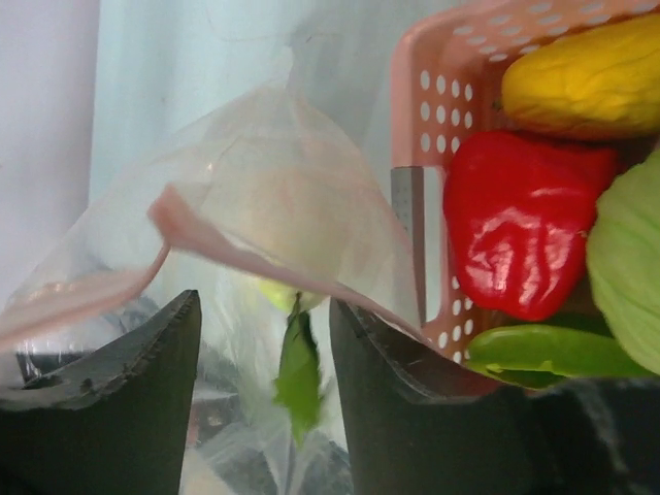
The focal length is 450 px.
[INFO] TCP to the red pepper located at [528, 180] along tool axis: 2.4 inches
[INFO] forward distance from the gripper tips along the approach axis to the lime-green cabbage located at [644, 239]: 0.5 inches
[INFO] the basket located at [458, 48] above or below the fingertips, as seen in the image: above
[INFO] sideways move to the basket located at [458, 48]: right by 3.6 inches
